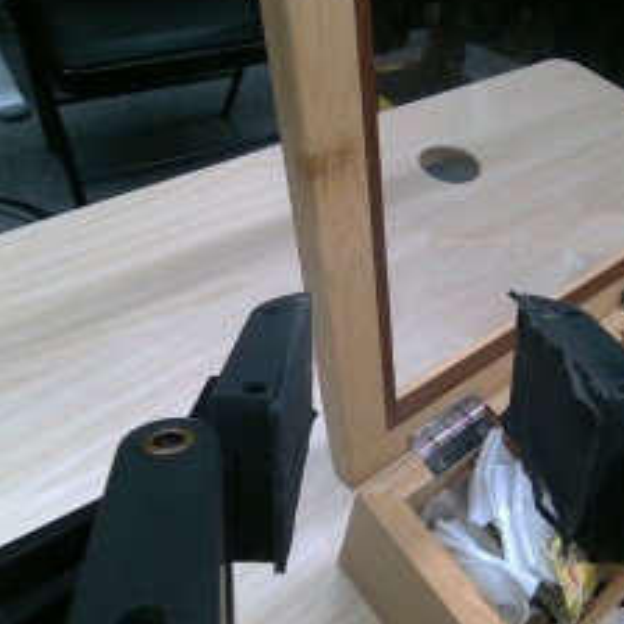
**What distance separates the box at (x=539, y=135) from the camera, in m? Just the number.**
0.214

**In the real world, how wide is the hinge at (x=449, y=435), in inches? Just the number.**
0.7

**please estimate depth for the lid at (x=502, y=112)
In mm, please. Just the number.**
195

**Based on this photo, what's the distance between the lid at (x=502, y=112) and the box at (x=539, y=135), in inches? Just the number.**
1.0

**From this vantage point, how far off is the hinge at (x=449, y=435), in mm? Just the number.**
234

